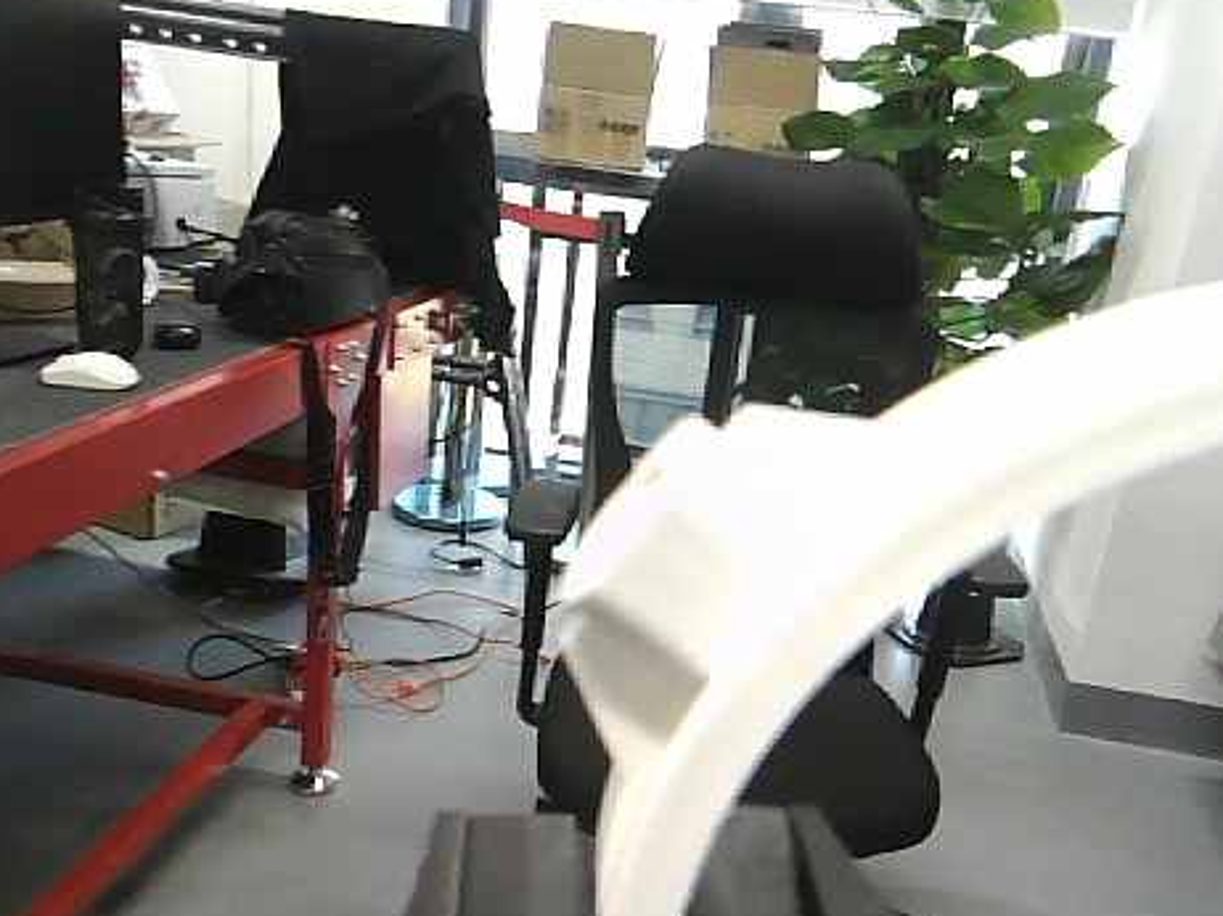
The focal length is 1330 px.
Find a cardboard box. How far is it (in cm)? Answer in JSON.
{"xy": [599, 67], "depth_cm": 287.4}
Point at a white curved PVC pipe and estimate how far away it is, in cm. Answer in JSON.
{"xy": [769, 536], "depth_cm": 8.5}
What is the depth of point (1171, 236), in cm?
237.4
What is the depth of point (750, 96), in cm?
286.8
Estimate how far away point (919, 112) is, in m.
2.797
